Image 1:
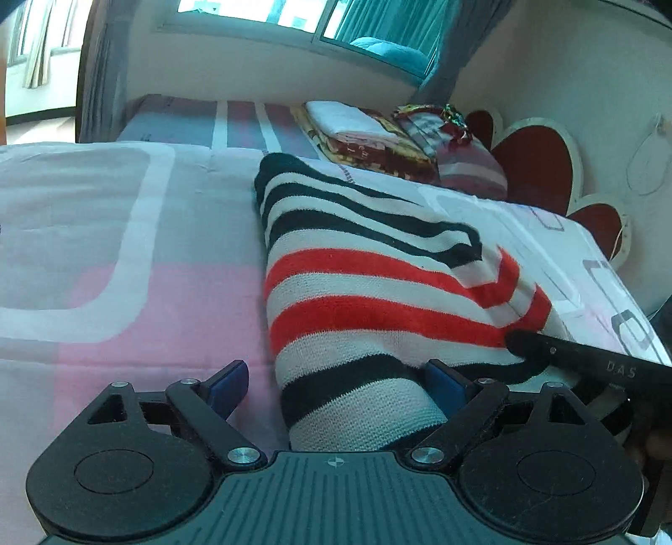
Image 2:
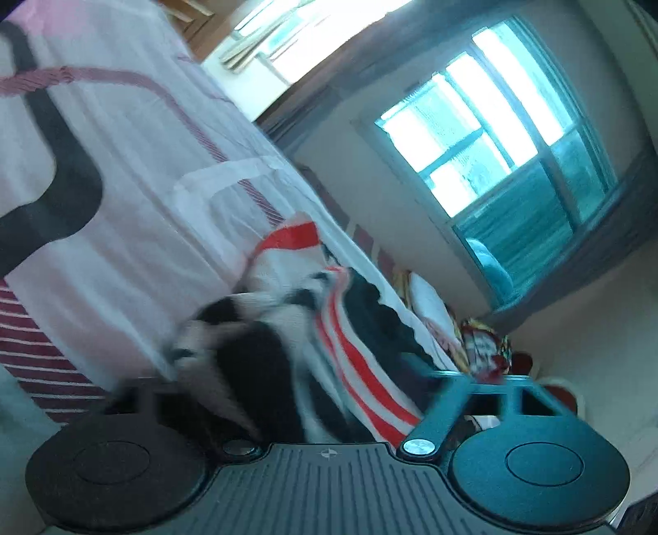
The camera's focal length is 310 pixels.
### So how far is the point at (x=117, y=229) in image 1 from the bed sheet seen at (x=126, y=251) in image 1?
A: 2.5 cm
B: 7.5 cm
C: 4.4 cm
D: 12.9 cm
A: 2.5 cm

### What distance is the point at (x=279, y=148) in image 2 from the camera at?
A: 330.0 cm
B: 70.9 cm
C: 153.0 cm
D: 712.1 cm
C: 153.0 cm

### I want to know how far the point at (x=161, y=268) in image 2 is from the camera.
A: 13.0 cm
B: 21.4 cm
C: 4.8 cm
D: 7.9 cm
A: 13.0 cm

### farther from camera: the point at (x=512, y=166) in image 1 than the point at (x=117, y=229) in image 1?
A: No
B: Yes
B: Yes

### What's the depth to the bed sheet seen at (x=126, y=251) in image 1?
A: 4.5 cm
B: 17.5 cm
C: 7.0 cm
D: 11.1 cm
B: 17.5 cm

